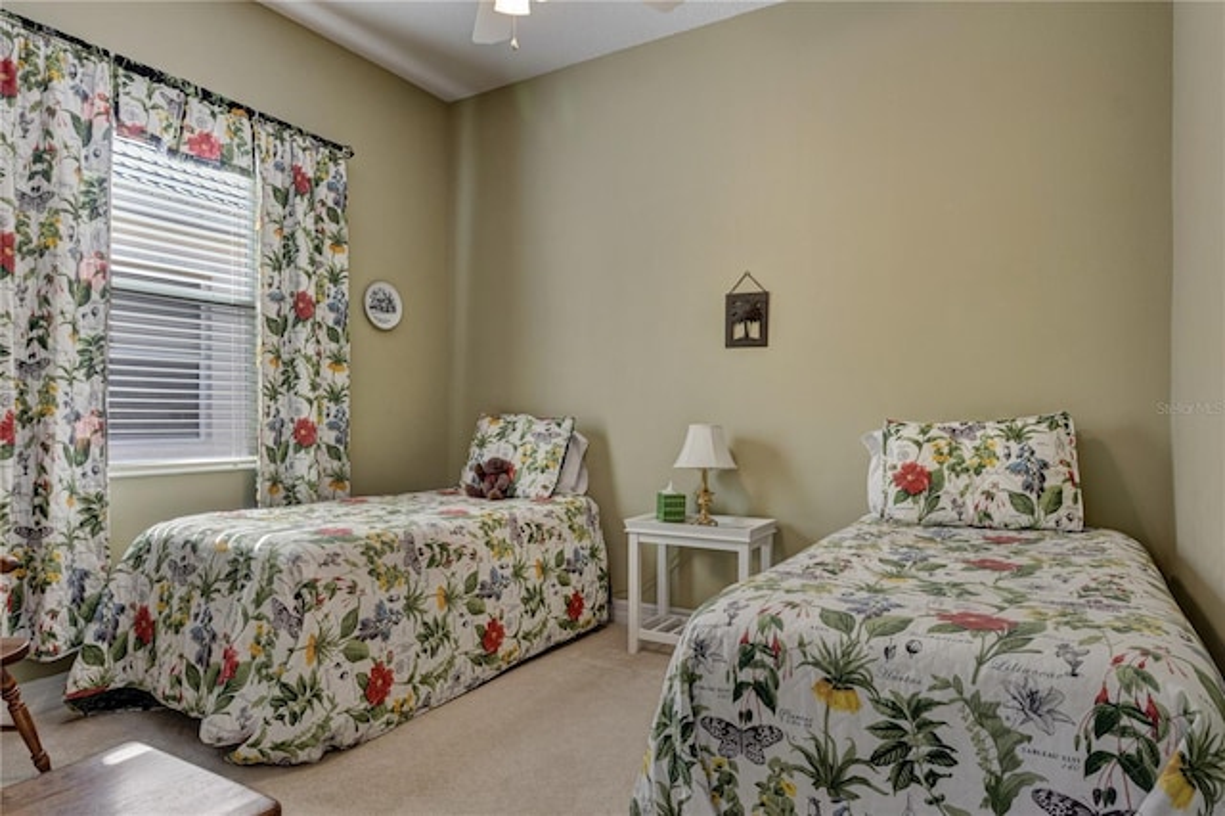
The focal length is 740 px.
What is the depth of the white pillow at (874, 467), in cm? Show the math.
Edge pixels: (872, 431), (876, 516)
Actual span ≈ 32.9 cm
Span in the image = √((876 - 872)² + (516 - 431)²) = 85 px
Distance = focal length × actual span / span in the image = 740 × 32.9 / 85 = 286.4 cm
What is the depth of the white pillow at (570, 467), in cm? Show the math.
Edge pixels: (579, 431), (563, 495)
Actual span ≈ 32.8 cm
Span in the image = √((579 - 563)² + (495 - 431)²) = 66 px
Distance = focal length × actual span / span in the image = 740 × 32.8 / 66 = 367.8 cm
